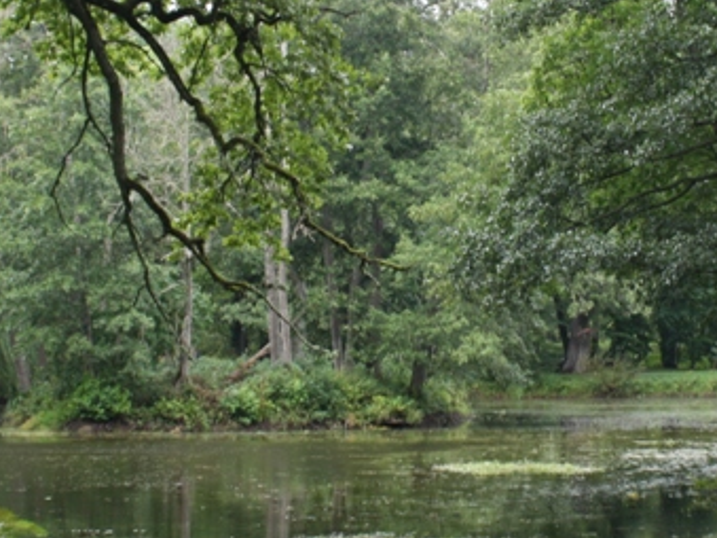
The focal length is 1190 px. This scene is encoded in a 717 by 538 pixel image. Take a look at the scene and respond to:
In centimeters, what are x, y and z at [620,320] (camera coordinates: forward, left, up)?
(5559, -1237, -246)

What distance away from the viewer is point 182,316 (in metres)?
33.1

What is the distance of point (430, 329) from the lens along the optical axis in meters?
34.5

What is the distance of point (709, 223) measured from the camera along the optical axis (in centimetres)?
1517

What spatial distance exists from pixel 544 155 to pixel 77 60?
667 centimetres

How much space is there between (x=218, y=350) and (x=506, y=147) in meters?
24.9

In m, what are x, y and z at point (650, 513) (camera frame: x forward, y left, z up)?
(16.75, -4.12, -3.44)

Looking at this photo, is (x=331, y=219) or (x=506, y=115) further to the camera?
(x=331, y=219)

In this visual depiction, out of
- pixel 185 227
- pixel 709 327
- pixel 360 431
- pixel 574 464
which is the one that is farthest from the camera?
pixel 360 431

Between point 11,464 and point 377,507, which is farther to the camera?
point 11,464

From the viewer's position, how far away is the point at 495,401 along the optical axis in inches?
1839

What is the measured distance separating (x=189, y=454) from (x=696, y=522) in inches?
543

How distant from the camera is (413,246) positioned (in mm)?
34093

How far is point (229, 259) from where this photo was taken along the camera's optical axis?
39.9 metres

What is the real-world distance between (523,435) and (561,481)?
1027 centimetres

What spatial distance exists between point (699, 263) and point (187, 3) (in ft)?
24.5

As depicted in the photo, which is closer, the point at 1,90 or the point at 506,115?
the point at 506,115

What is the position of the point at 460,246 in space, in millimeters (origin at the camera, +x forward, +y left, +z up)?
(16563, -1422, 311)

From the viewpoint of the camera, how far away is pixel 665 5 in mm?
15444

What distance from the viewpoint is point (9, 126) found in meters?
37.4

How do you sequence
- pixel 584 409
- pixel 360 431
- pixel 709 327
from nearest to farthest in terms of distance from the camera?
pixel 709 327
pixel 360 431
pixel 584 409

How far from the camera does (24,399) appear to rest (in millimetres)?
36075

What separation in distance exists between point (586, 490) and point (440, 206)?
524 inches
